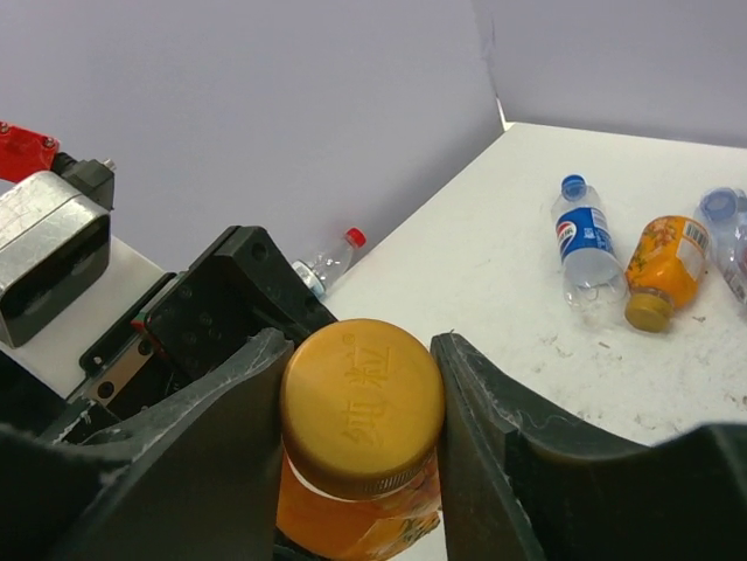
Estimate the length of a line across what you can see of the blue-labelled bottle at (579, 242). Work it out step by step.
True size ≈ 5.4 cm
Opposite edges: (559, 247), (609, 235)
Apparent size = sqrt((609 - 559)^2 + (247 - 235)^2) = 51 px
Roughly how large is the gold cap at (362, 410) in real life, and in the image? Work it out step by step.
True size ≈ 3.9 cm
Opposite edges: (362, 319), (362, 499)
Apparent size = 499 - 319 = 180 px
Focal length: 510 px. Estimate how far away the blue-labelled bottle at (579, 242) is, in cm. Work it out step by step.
Depth = focal length * true size / apparent size = 510 * 5.4 / 51 = 54.0 cm
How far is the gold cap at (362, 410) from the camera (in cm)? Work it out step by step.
Depth = focal length * true size / apparent size = 510 * 3.9 / 180 = 11.1 cm
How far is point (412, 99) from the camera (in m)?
0.808
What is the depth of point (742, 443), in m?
0.033
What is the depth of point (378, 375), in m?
0.112
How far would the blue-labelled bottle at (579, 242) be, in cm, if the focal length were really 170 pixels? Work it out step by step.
Depth = focal length * true size / apparent size = 170 * 5.4 / 51 = 18.0 cm
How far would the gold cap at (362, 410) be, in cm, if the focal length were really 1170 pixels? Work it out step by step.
Depth = focal length * true size / apparent size = 1170 * 3.9 / 180 = 25.4 cm
